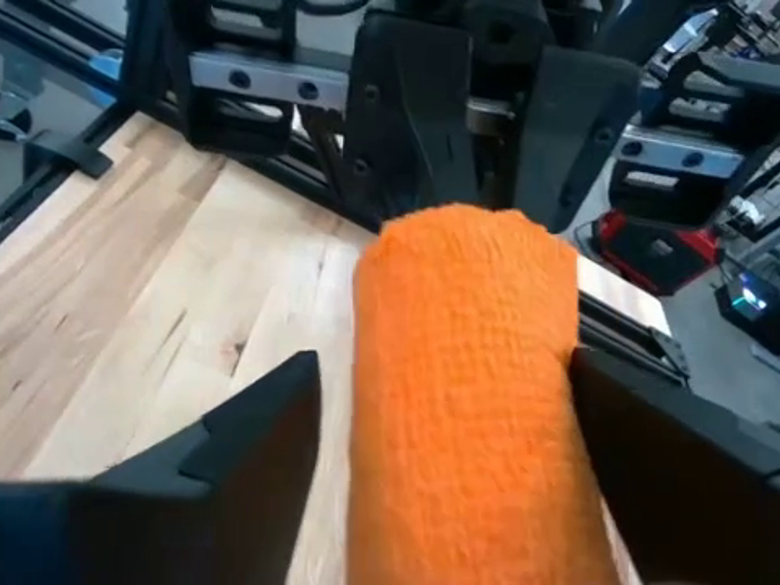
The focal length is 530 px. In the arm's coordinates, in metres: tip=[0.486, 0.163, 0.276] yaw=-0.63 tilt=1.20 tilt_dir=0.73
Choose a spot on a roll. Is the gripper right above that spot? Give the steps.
Roll: pixel (468, 374)
Going straight down, the gripper lands at: (443, 377)
Error right in the picture: about -0.005 m (measured in the arm's xy plane; from this camera angle, the point appears right of the landing spot)
Error up in the picture: about -0.010 m
Picture right, in the arm's axes = (cos(yaw), sin(yaw)) = (cos(-0.63), sin(-0.63)) = (0.808, -0.589)
Picture up, in the arm's axes = (-sin(yaw), cos(yaw)) = (0.589, 0.808)
Move = error right * picture right + error up * picture up = -0.005 * (0.808, -0.589) + (-0.010) * (0.589, 0.808) = (-0.010, -0.005) m
New position = tip + move = (0.486, 0.163) + (-0.010, -0.005) = (0.476, 0.158) m
Distance to move = sqrt((-0.010)^2 + (-0.005)^2) = 0.011 m
Lined up (within 0.02 m)? 0.011 < 0.02, so yes
